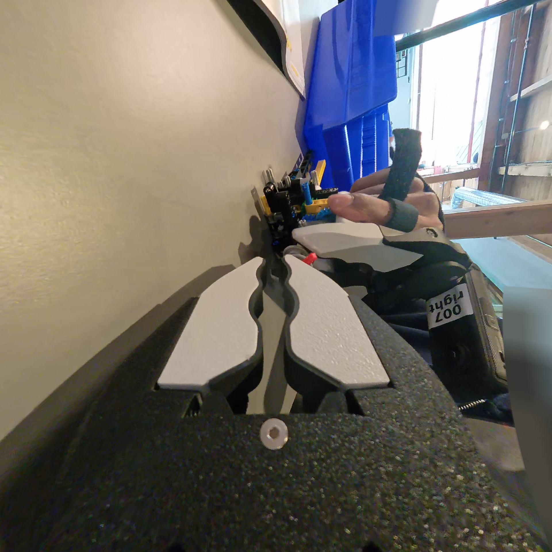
3 cm — is the surface at [47, 117] closer than that to the camera? Return a boolean. False
Depth of the surface at [267, 339] from the viewer? Measure in centimeters. No need to be exact. 19 cm from the camera.
Farther one, the surface at [466, 271] or the surface at [316, 383]? The surface at [466, 271] is deeper.
The surface at [189, 33] — depth? Measure in centimeters. No need to be exact. Close to 12 cm.
